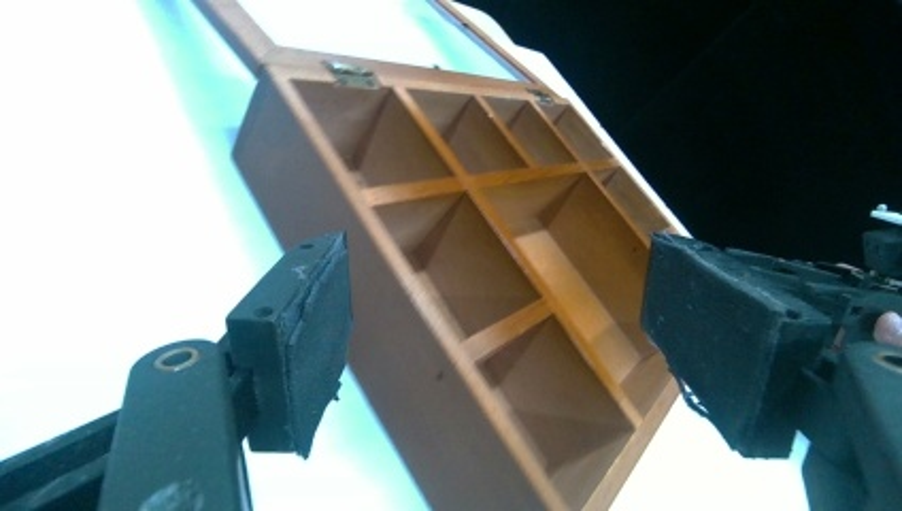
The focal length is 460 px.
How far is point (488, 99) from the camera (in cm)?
28.0
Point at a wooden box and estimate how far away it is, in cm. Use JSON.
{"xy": [449, 165], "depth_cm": 20.7}
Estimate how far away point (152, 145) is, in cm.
18.9
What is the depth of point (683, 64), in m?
1.02
